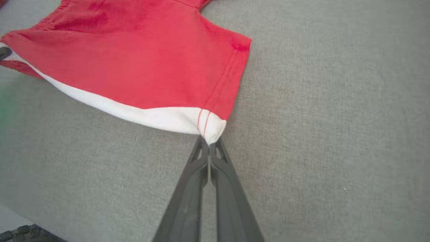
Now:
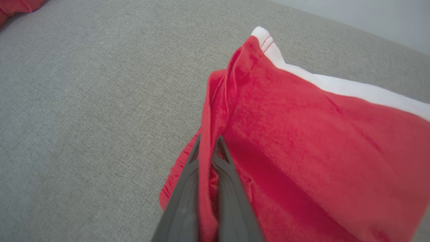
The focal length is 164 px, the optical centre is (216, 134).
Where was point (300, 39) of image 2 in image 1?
out of view
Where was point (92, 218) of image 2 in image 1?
[41, 106]
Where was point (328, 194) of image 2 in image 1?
[174, 47]
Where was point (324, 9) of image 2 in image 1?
out of view
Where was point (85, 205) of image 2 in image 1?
[36, 101]
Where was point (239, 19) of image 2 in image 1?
out of view
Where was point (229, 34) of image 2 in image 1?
out of view
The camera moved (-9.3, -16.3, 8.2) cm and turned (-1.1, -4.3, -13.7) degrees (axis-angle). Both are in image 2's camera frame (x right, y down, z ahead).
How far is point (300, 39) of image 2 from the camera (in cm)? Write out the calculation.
Same point in image 1: out of view, so can't triangulate
Depth: about 18.4 cm
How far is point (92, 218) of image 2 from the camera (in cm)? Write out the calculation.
Same point in image 1: (41, 106)
Lens distortion: too large to triangulate
Depth: about 13.4 cm
